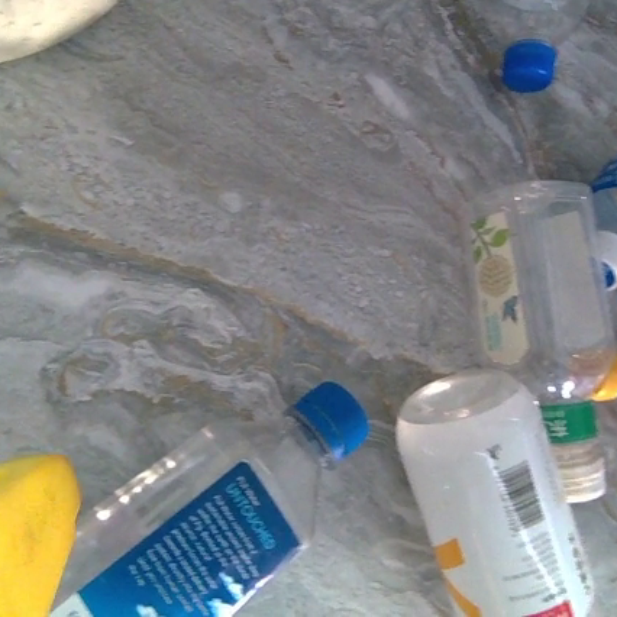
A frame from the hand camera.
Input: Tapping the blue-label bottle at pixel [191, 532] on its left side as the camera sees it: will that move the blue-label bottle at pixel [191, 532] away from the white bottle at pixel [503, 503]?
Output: no
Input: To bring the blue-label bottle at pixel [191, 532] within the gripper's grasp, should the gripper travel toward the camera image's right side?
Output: no
